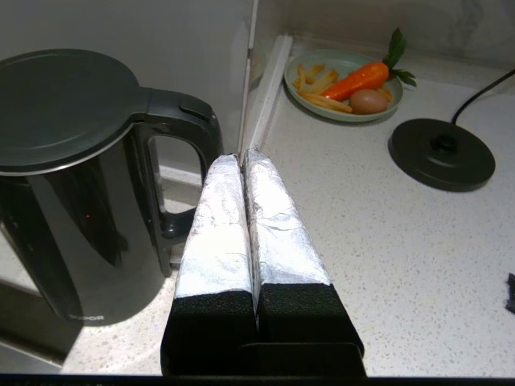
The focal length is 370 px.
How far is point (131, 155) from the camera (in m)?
0.248
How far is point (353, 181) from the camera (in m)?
0.509
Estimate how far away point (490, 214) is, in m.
0.475
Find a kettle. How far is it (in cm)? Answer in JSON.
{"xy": [59, 192], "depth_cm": 22.5}
